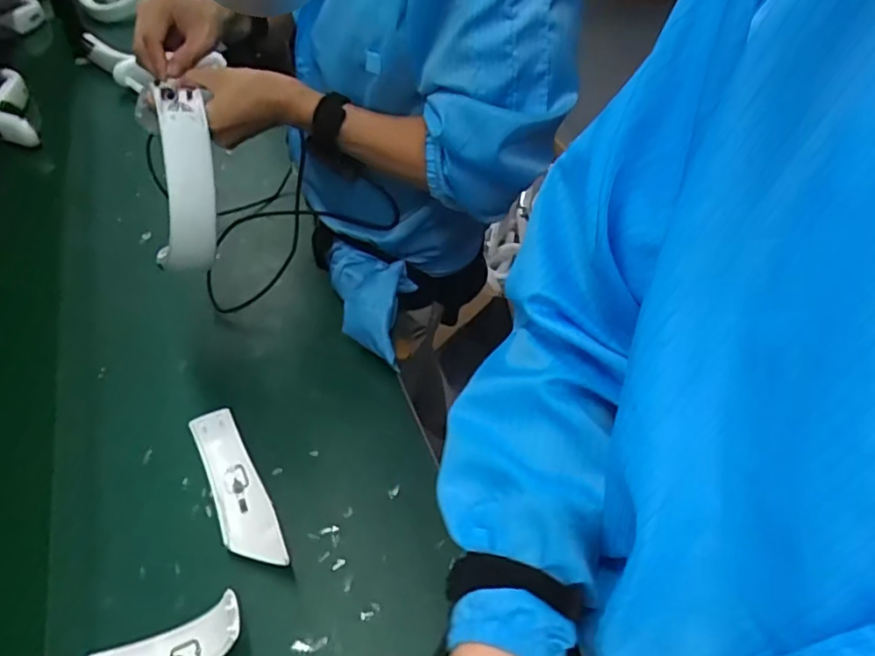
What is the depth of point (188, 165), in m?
0.56
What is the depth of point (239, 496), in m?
0.58
